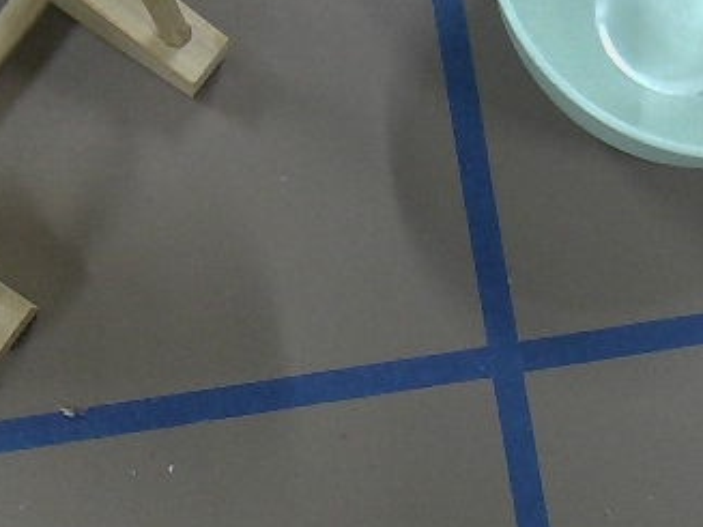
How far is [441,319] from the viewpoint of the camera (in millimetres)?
315

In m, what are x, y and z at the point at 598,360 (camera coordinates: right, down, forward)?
(0.078, 0.030, 0.310)

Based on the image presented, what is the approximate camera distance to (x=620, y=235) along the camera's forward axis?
0.32m

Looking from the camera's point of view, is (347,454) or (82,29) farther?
(82,29)

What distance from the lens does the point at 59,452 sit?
0.31 meters

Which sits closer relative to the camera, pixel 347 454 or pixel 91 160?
pixel 347 454

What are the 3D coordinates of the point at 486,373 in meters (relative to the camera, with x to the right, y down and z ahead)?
(0.043, 0.034, 0.311)

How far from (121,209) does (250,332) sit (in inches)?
2.22

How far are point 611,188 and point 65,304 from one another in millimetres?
176

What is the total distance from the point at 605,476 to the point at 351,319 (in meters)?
0.09

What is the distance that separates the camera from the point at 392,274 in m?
0.32

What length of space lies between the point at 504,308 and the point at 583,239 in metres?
0.03

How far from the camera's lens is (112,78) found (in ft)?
1.11

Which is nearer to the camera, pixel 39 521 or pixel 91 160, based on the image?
pixel 39 521

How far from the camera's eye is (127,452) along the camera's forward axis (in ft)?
1.03

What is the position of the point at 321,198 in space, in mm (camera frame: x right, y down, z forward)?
(-9, -20, 326)

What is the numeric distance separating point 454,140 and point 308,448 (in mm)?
109

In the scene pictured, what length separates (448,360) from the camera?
31.3 cm

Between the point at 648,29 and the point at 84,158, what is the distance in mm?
183

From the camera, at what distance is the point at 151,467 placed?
1.022 ft

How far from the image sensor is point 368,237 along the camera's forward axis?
0.32 meters
